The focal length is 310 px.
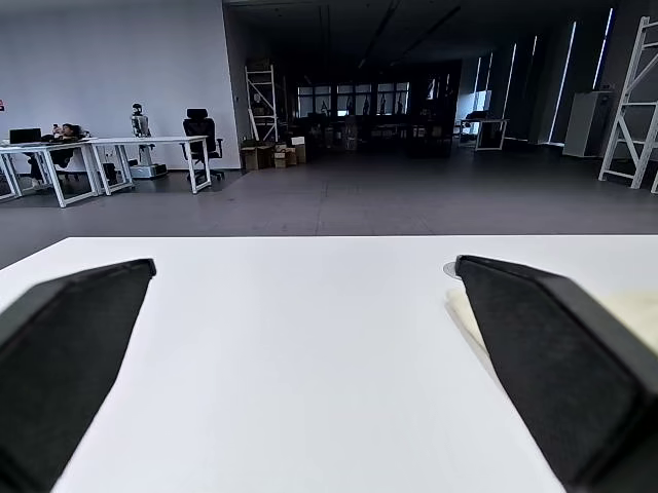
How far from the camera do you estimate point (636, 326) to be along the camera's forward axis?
34.0 cm

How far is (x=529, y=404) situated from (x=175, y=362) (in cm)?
31.7

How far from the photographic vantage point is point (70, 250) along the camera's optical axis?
61.9cm

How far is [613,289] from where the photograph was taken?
1.382ft

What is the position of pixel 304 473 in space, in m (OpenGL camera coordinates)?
(-0.015, -0.139, -0.203)

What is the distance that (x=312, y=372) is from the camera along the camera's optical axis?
29.0cm

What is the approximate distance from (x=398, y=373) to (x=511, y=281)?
0.24 meters

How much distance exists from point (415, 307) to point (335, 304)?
0.10m

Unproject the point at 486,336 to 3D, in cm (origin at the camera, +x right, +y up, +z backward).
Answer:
(4.4, -2.1, -8.6)

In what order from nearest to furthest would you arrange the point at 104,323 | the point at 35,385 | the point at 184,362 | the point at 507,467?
the point at 35,385 < the point at 104,323 < the point at 507,467 < the point at 184,362

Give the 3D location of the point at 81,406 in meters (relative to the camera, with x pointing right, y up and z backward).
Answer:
(-0.051, -0.030, -0.064)

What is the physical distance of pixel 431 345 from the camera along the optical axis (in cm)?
32.1

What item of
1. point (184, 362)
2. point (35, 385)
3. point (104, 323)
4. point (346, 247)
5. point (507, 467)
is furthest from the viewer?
point (346, 247)

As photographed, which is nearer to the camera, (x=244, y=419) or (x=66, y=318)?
(x=66, y=318)

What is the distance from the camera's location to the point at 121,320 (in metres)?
0.08

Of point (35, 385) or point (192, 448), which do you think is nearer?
point (35, 385)

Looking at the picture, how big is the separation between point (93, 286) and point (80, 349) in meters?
0.01

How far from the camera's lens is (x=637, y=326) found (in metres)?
0.34

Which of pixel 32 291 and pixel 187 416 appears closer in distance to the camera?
pixel 32 291

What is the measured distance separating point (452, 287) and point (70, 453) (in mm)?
440

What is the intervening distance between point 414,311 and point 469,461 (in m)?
0.19

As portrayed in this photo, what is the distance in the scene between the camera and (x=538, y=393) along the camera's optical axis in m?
0.06

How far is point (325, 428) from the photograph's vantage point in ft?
0.76
